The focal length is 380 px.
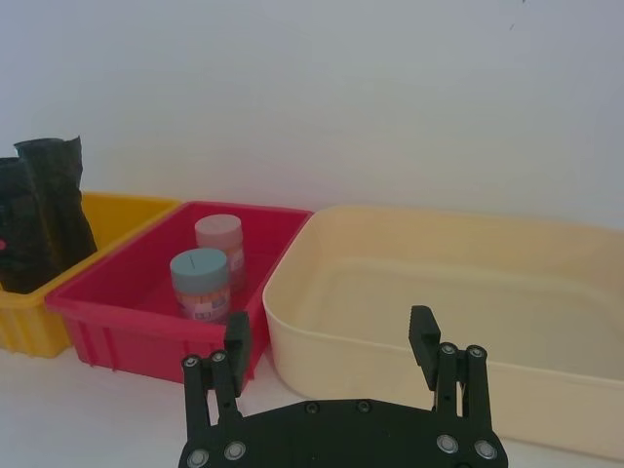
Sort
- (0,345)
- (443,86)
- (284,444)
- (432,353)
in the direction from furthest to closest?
(443,86), (0,345), (432,353), (284,444)

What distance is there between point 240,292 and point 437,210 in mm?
273

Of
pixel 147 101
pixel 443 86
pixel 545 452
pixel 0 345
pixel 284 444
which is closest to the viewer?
pixel 284 444

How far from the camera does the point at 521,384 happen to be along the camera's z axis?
0.790 ft

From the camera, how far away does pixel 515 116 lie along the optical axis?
425 mm

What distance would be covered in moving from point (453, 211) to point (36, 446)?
47.9 cm

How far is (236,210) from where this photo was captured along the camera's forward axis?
0.506m

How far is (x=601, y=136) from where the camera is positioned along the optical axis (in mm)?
408

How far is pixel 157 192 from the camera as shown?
634 millimetres

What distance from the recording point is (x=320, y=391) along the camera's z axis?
0.296 m

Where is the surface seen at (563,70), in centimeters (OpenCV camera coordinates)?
(25.6, -16.8, 39.0)

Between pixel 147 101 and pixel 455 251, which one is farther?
pixel 147 101

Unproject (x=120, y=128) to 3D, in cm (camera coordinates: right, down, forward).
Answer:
(-30.4, -16.6, 59.7)

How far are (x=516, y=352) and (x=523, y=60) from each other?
0.296 metres

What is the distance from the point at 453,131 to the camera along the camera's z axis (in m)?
0.453

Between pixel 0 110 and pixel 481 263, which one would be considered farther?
pixel 0 110

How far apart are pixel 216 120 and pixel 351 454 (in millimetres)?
519

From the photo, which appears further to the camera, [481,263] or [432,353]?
[481,263]

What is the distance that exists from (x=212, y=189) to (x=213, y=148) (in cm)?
6.6

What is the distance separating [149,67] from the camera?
0.536 m

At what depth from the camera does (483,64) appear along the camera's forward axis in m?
0.410

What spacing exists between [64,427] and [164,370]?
79 millimetres

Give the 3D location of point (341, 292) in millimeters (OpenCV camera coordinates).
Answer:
(32, 67, 446)
